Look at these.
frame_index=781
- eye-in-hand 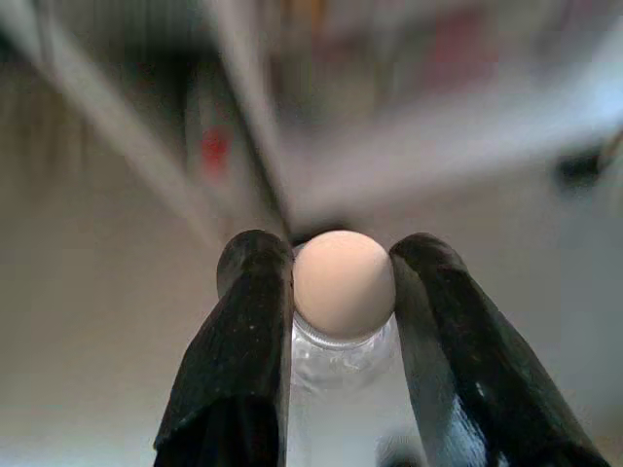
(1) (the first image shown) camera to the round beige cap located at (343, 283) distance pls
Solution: 92 mm
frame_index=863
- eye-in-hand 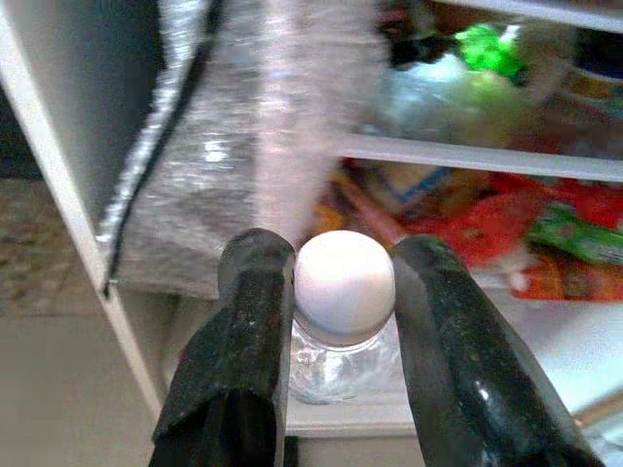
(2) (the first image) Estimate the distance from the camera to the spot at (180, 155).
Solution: 578 mm
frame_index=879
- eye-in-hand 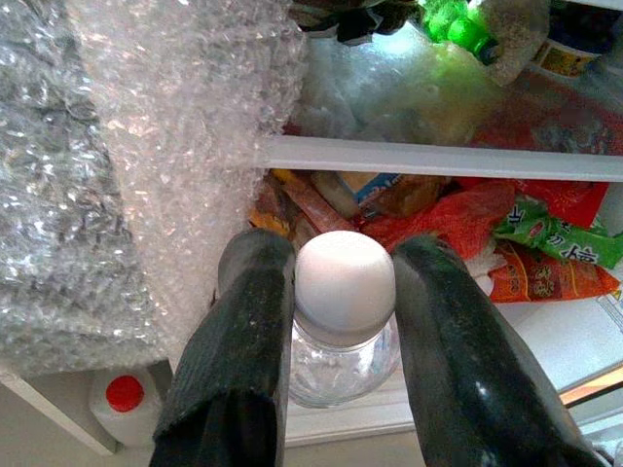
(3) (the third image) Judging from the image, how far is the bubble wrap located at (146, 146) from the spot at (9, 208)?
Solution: 48 mm
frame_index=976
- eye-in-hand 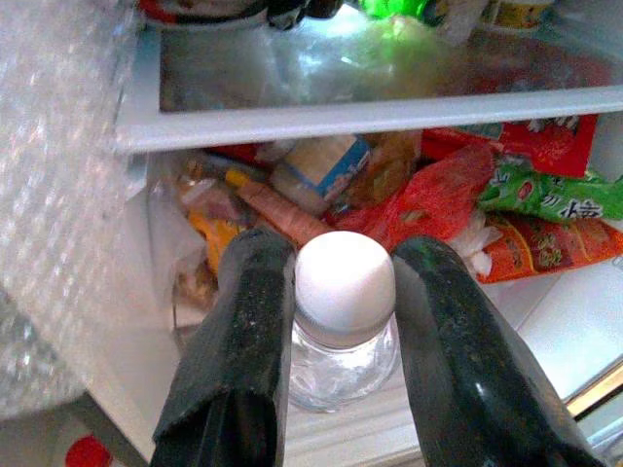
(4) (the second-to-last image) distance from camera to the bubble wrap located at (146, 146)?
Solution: 137 mm
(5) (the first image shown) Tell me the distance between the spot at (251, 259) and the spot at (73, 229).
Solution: 908 mm
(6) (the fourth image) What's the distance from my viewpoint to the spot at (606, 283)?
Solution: 547 mm
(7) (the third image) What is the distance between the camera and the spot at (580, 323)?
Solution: 632 mm
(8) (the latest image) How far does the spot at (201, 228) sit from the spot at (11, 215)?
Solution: 244 mm
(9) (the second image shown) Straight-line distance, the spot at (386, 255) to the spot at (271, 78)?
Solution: 157 mm
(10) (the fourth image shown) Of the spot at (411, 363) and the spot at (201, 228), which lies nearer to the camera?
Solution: the spot at (411, 363)
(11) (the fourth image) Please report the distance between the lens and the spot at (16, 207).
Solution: 139 mm
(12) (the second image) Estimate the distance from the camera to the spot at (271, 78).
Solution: 217 mm
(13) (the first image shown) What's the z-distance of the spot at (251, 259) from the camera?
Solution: 85 mm
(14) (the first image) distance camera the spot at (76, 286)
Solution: 813 mm
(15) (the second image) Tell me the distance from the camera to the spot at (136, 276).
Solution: 301 mm
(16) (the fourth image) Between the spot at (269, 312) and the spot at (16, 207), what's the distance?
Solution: 124 mm
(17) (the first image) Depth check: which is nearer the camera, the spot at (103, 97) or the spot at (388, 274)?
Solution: the spot at (388, 274)
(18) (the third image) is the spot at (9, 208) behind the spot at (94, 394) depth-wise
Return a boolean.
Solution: false
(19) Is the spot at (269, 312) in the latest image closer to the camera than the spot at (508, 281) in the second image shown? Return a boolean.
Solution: true
